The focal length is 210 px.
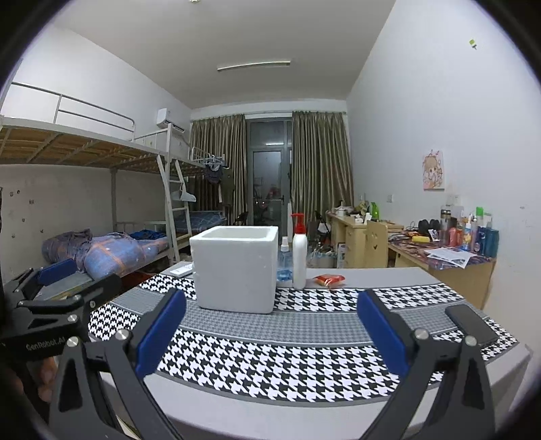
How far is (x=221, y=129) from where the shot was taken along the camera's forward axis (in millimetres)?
3910

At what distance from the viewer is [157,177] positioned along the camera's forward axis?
309.1 cm

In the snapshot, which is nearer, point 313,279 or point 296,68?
point 313,279

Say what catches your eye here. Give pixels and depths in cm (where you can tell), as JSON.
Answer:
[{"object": "small red-orange packet", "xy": [329, 279], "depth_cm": 52.9}, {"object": "black phone", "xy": [471, 323]}, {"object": "small clear spray bottle", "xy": [285, 262]}, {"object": "houndstooth mat", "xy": [277, 359], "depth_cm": 27.2}, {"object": "white foam box", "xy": [235, 269], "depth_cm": 39.6}, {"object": "white pump bottle", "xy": [298, 252], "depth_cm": 51.6}]

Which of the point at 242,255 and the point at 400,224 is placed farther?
the point at 400,224

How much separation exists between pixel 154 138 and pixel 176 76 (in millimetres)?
1178

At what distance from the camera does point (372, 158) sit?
103.84 inches

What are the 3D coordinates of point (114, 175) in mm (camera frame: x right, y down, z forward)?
(-2084, -740, 2114)

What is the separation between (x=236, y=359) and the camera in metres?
0.268

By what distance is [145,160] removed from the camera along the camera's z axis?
2016 mm

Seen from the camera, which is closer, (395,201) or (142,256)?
(142,256)

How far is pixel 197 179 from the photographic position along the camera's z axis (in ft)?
13.457

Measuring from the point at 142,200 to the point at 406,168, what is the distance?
351.7cm

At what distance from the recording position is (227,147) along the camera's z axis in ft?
12.953

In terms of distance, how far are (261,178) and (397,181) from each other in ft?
9.167

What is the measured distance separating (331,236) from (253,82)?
305.5cm

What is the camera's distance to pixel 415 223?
1.518m

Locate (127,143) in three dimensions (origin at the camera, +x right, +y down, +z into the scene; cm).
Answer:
(-120.5, -73.3, 132.0)
